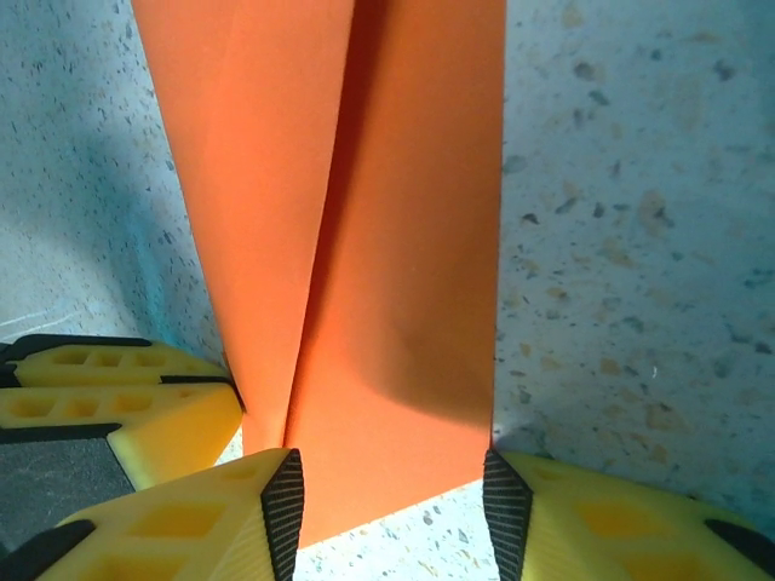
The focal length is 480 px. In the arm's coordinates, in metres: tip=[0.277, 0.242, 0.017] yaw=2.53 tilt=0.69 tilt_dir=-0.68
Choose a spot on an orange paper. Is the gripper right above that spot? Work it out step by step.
Orange paper: at (334, 126)
Spot straight below the gripper: (431, 439)
Error right in the picture ≈ -0.022 m
Error up in the picture ≈ 0.063 m
Picture right, in the arm's axes = (cos(yaw), sin(yaw)) = (cos(2.53), sin(2.53)) = (-0.819, 0.574)
Picture up, in the arm's axes = (-sin(yaw), cos(yaw)) = (-0.574, -0.819)
Move = error right × picture right + error up × picture up = -0.022 × (-0.819, 0.574) + 0.063 × (-0.574, -0.819) = (-0.018, -0.064) m
New position = tip + move = (0.277, 0.242) + (-0.018, -0.064) = (0.259, 0.178) m
Distance to move = √((-0.018)² + (-0.064)²) = 0.066 m
Lined up (within 0.02 m)? 0.066 ≥ 0.02, so no
